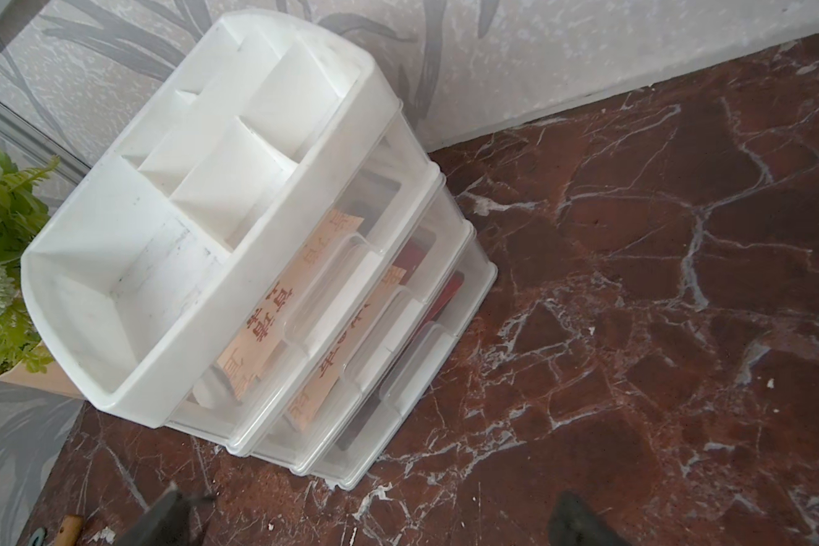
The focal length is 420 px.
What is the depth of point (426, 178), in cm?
30.3
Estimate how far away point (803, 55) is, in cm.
34.2
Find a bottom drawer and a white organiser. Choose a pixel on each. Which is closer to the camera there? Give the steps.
Bottom drawer: pixel (348, 457), depth ≈ 35.4 cm
White organiser: pixel (270, 140), depth ≈ 27.7 cm
Depths: 27.7 < 35.4
Closer to the camera: white organiser
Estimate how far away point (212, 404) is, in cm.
25.5
